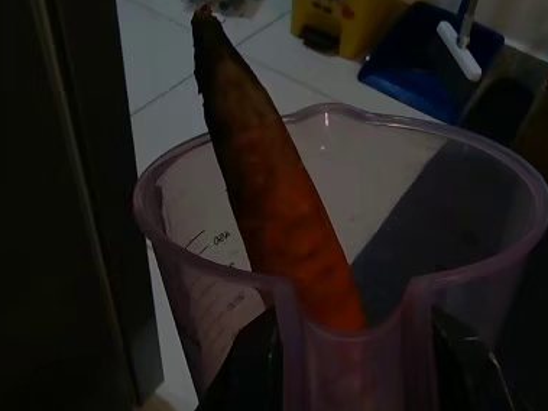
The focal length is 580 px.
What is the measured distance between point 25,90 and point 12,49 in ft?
0.09

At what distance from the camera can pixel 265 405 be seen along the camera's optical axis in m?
0.07

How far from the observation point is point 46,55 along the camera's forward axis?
35.2 centimetres

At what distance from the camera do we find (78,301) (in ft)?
1.67

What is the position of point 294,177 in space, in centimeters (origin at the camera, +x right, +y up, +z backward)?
(0.4, 0.6, -11.7)

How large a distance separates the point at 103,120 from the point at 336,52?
3.135 ft

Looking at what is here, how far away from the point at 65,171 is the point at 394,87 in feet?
3.06

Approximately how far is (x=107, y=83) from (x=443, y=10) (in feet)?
3.42

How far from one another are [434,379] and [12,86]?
0.32 meters

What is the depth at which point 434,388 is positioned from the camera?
8.1 centimetres

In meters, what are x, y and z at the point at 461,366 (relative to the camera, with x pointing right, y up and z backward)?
(0.025, -0.022, -0.076)

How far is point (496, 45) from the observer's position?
1222 mm

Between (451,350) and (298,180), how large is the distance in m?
0.05

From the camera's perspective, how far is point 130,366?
671mm

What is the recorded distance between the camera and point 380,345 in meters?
0.09

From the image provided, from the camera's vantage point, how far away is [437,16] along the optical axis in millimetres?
1275

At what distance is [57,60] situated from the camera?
360 mm

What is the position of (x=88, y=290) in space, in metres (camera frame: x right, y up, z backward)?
(-0.161, -0.074, -0.512)
